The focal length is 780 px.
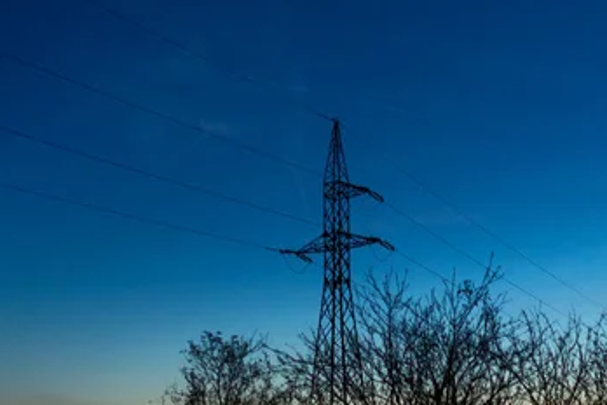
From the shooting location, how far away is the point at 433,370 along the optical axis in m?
13.8

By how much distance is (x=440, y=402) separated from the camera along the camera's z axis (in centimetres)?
1364

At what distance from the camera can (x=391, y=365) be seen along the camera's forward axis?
549 inches

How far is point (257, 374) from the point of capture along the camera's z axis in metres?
23.5

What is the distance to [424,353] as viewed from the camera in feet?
45.4

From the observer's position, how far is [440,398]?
44.7ft

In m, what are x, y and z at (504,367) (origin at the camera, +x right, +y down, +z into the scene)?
(3.75, 3.06, 14.17)

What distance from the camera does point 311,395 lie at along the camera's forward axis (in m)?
15.0

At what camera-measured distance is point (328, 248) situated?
21218 mm

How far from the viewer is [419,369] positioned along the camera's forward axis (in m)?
13.8
